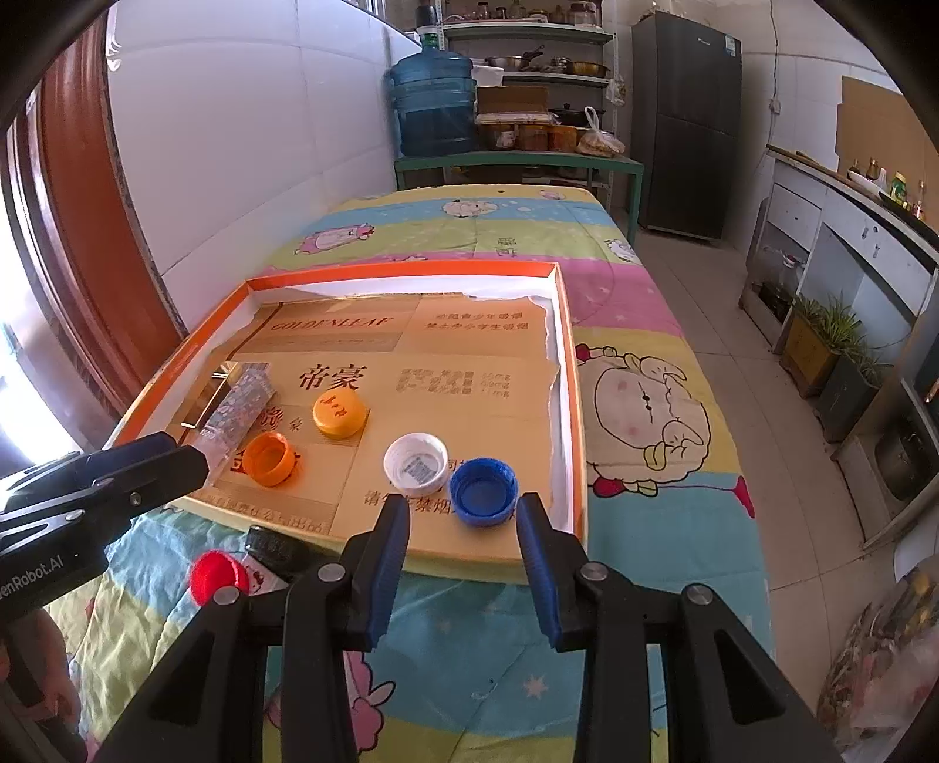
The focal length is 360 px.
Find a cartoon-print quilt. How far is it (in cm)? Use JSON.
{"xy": [464, 679], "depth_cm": 11.1}
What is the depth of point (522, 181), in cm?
159.7
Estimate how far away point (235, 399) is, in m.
0.193
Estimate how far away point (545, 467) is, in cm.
17.5
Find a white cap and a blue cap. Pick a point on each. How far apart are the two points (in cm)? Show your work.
White cap: pixel (415, 459), depth ≈ 17.4 cm
Blue cap: pixel (484, 486), depth ≈ 16.2 cm
Difference in the image plane ≈ 3.5 cm
Depth difference = 17.4 - 16.2 = 1.2 cm
Distance = sqrt(difference in the image plane^2 + depth difference^2) = sqrt(3.5^2 + 1.2^2) = 3.7 cm
